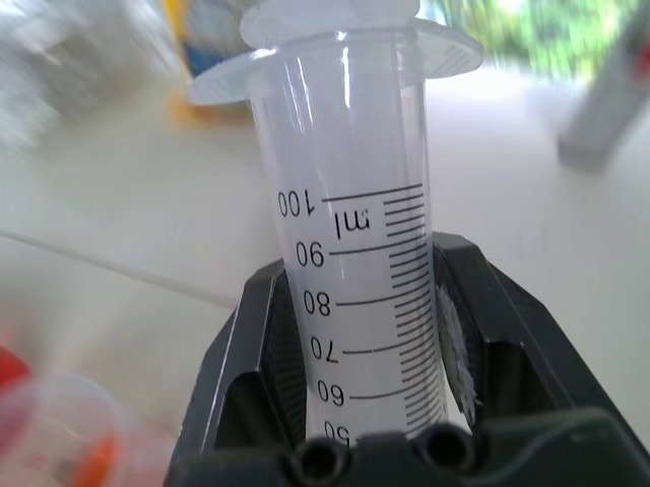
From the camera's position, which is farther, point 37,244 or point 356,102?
point 37,244

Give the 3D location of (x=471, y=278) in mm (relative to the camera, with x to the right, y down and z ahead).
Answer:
(27, 6, 71)

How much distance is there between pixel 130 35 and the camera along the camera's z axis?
39.6cm

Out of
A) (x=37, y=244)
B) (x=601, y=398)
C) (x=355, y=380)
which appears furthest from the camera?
(x=37, y=244)

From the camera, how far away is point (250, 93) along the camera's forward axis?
8.1cm

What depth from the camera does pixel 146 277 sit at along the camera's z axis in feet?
0.887

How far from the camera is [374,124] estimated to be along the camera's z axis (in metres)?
0.073

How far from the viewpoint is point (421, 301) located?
8.1cm

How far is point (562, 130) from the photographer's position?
1.101 feet

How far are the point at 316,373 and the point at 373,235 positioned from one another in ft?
0.108

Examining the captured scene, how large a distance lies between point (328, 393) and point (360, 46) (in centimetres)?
6.9

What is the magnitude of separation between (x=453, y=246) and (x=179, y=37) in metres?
0.336

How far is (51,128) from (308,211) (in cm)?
38.2

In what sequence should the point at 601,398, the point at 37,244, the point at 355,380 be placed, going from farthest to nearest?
the point at 37,244, the point at 355,380, the point at 601,398

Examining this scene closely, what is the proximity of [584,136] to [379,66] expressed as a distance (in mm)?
328

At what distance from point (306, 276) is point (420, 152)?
0.033 m

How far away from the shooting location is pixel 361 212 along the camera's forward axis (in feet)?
0.244

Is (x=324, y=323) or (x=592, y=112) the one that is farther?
(x=592, y=112)

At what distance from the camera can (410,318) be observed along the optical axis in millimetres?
80

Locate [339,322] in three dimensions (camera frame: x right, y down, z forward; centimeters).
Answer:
(0.4, 1.6, 7.9)

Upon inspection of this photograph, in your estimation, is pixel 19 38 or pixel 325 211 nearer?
pixel 325 211

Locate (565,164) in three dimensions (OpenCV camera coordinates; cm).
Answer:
(21.1, -6.7, 34.0)

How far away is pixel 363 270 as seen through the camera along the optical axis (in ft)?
0.250
